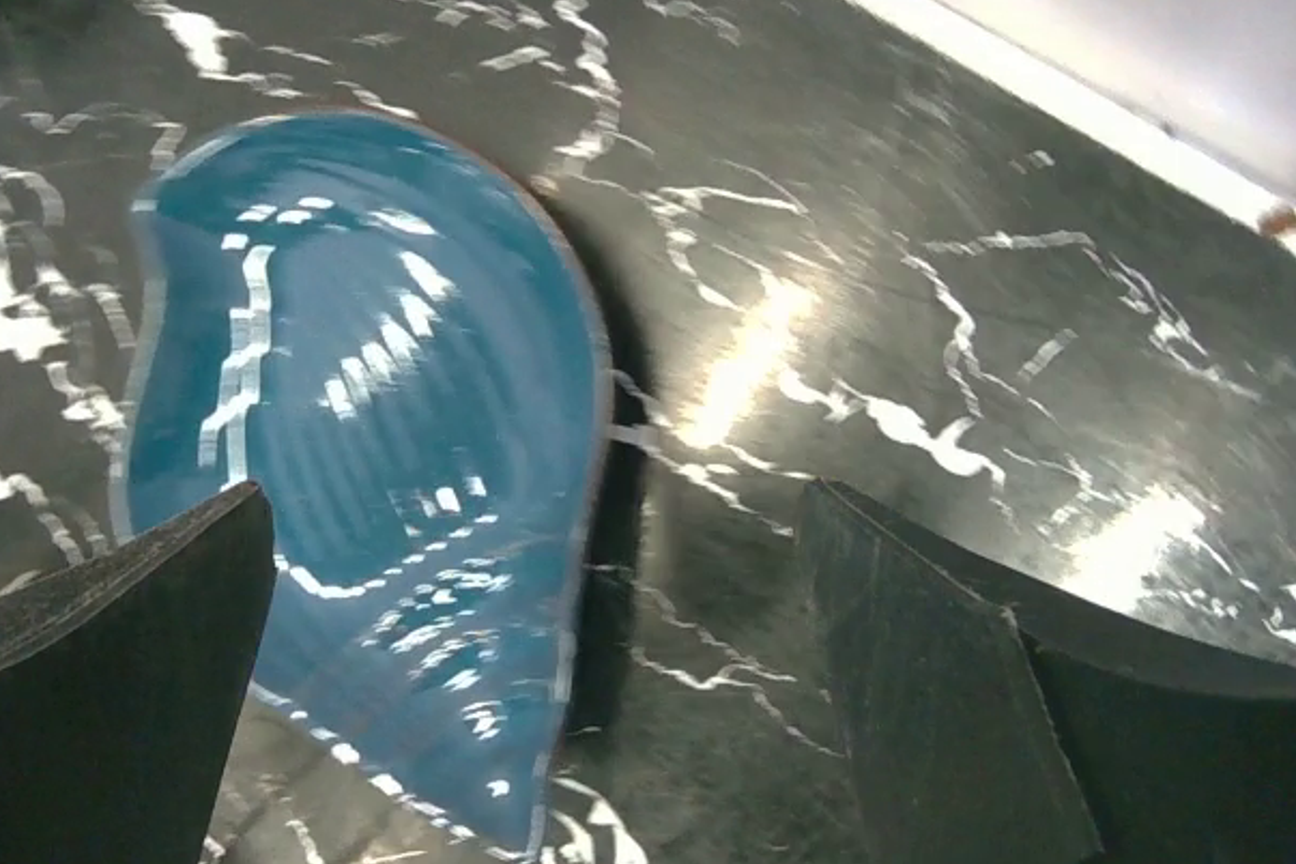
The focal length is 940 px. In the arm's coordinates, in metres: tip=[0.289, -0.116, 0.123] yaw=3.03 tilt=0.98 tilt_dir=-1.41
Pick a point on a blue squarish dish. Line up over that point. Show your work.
Blue squarish dish: pixel (375, 372)
Where the gripper would land: (670, 467)
Offset right in the image ≈ -0.086 m
Offset up in the image ≈ 0.028 m
Image right, in the arm's axes = (cos(yaw), sin(yaw)) = (cos(3.03), sin(3.03)) = (-0.994, 0.111)
Image up, in the arm's axes = (-sin(yaw), cos(yaw)) = (-0.111, -0.994)
Move = offset right * image right + offset up * image up = -0.086 * (-0.994, 0.111) + 0.028 * (-0.111, -0.994) = (0.082, -0.037) m
Target = tip + move = (0.289, -0.116) + (0.082, -0.037) = (0.371, -0.153) m
Length of the move = sqrt(0.082^2 + (-0.037)^2) = 0.090 m
Lined up to begin with (within 0.02 m)? 0.090 >= 0.02, so no
